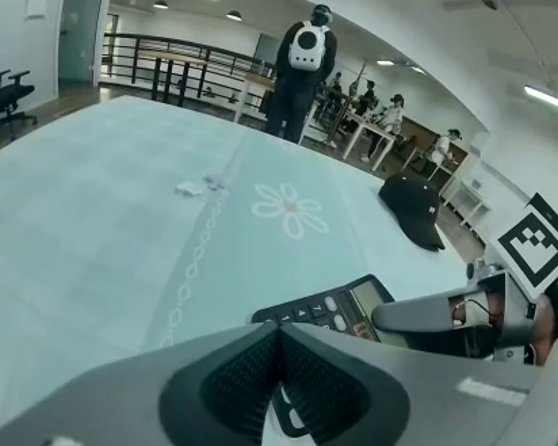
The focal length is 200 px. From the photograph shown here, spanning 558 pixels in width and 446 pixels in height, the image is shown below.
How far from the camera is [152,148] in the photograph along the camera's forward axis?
0.35 meters

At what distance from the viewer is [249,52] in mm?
5673

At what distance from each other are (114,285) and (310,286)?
0.723 feet

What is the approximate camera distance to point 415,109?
205.00 inches

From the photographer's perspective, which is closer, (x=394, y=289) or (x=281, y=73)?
(x=394, y=289)

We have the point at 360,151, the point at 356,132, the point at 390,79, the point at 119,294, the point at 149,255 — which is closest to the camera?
the point at 119,294

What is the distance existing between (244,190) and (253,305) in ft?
0.69

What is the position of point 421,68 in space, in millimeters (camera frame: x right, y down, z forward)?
(2515, -2716, 2631)

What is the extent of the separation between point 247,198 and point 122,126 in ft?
1.17

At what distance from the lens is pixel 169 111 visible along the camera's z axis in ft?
1.71

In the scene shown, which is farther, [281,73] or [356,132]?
[356,132]

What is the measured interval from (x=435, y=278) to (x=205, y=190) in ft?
1.59

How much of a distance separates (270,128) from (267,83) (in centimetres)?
65.3

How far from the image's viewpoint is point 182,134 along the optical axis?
1.425ft

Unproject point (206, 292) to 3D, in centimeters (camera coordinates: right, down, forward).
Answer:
(-7.5, 7.1, 19.7)

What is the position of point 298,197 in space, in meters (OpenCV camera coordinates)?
(0.039, -0.052, 0.405)

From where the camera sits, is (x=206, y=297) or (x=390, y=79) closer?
(x=206, y=297)

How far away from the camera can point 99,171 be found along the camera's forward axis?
256mm

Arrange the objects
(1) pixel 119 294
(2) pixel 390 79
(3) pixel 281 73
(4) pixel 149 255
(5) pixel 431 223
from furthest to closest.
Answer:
1. (2) pixel 390 79
2. (3) pixel 281 73
3. (5) pixel 431 223
4. (4) pixel 149 255
5. (1) pixel 119 294

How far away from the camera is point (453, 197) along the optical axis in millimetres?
4160

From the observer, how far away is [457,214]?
13.192 ft

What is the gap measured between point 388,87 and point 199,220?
25.969ft

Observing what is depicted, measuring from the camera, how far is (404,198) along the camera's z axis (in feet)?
1.62
